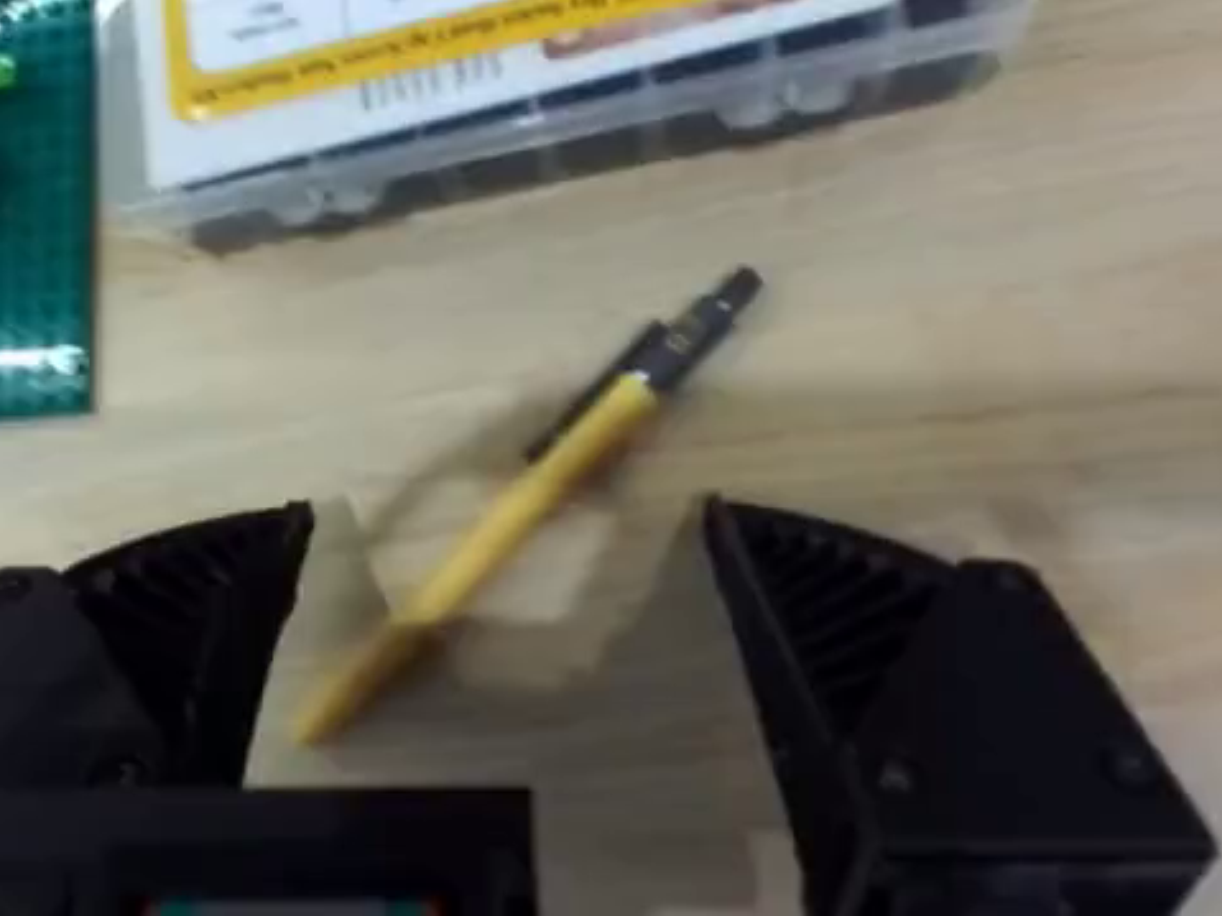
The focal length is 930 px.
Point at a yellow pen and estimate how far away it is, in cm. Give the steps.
Pixel: (677, 343)
Endpoints: (297, 739), (747, 268)
Apparent size = √((747 - 297)² + (739 - 268)²) = 651 px
Real size ≈ 15.0 cm
Depth = focal length × real size / apparent size = 930 × 15.0 / 651 = 21.4 cm
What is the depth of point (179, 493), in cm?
23.7
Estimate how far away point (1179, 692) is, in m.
0.186
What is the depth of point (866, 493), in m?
0.203
